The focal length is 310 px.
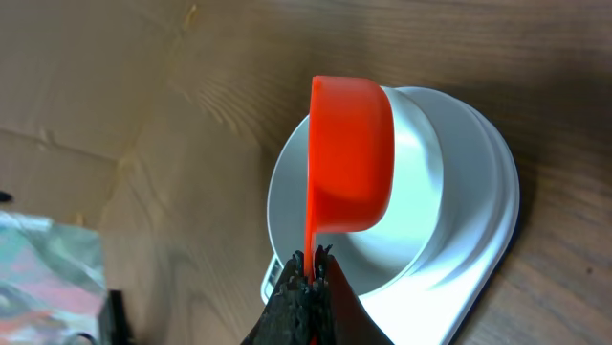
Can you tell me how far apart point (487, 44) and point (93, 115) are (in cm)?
86.5

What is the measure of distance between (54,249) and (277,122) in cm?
84.2

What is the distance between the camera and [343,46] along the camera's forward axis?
33.8 centimetres

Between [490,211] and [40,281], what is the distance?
43.69 inches

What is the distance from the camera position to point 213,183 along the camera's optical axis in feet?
1.49

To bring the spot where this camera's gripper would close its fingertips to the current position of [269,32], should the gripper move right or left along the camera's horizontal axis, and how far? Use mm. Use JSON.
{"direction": "left", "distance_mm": 51}

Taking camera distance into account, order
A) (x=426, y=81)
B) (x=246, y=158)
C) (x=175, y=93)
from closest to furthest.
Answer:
(x=426, y=81)
(x=246, y=158)
(x=175, y=93)

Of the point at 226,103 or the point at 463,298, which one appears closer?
the point at 463,298

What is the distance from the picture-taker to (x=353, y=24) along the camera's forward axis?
0.34 m

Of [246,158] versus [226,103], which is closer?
[246,158]

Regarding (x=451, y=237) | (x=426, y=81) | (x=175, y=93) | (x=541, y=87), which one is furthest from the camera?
(x=175, y=93)

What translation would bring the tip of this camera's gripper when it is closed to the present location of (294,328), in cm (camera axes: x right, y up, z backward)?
(-0.2, 0.4, 3.4)

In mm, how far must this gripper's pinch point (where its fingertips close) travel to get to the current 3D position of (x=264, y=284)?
214

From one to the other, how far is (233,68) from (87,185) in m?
0.59

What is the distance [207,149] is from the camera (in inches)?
19.64

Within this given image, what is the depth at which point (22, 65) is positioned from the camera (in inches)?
26.59

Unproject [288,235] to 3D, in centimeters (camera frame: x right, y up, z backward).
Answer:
(-1.0, -4.2, -20.5)

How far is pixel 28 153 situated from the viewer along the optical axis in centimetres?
73.6

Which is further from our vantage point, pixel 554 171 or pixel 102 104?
pixel 102 104

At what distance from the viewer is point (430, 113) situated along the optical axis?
19.5 centimetres

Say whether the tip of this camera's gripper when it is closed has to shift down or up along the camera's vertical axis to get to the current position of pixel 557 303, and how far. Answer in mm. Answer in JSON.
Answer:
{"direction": "down", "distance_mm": 33}

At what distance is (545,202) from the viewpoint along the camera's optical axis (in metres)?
0.17

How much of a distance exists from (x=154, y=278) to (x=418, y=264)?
48.2cm

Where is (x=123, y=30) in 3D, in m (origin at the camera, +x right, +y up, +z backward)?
(-0.437, 0.343, -0.750)

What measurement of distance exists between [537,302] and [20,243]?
1.07 metres

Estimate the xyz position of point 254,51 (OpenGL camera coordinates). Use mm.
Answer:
(-76, 187, -486)

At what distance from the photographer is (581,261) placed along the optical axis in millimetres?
156
